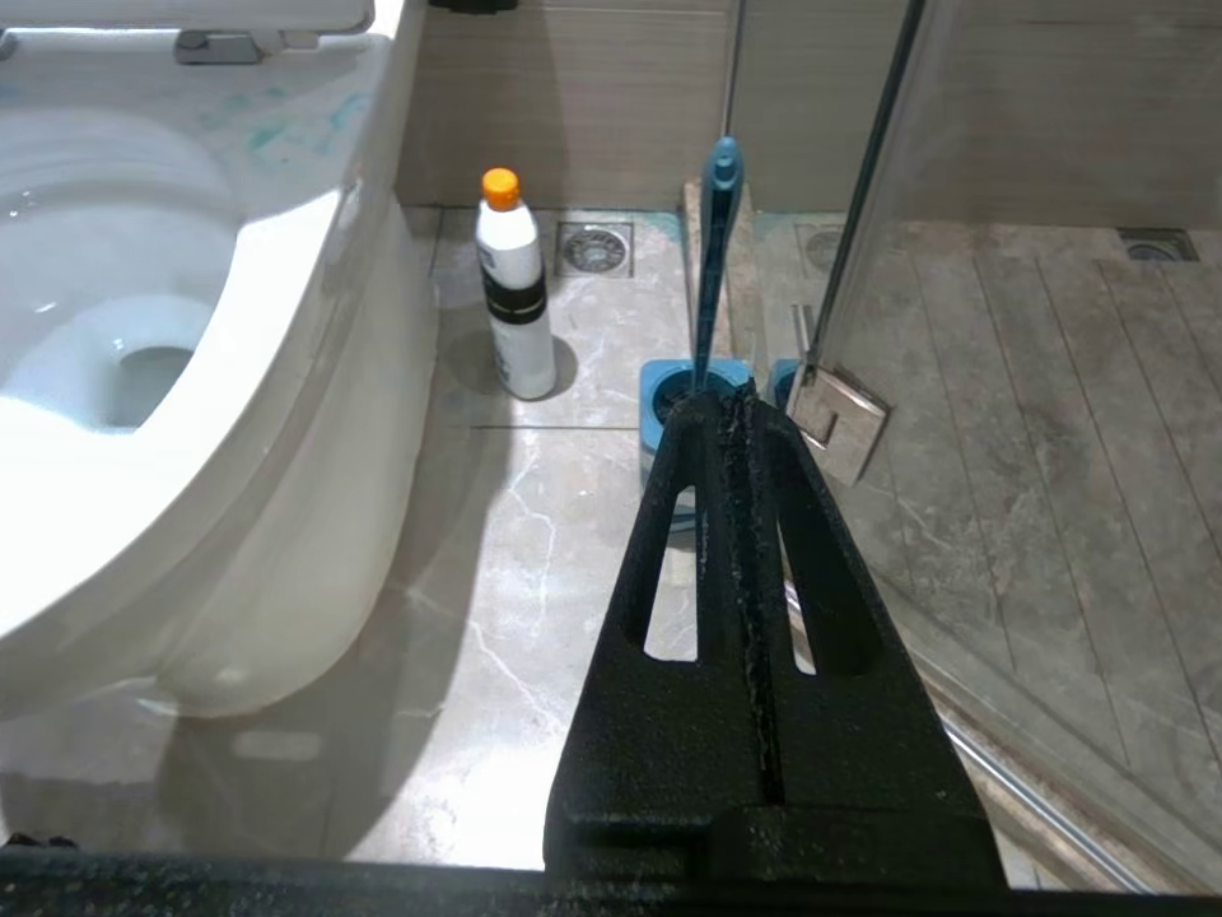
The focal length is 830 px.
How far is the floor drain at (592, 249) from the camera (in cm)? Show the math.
Physical size ≈ 9.4 cm
Opposite edges: (559, 249), (630, 249)
Apparent size = 630 − 559 = 71 px
Depth = focal length × physical size / apparent size = 830 × 9.4 / 71 = 109.9 cm
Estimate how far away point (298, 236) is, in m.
0.506
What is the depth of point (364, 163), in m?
0.560
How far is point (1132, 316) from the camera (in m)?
0.382
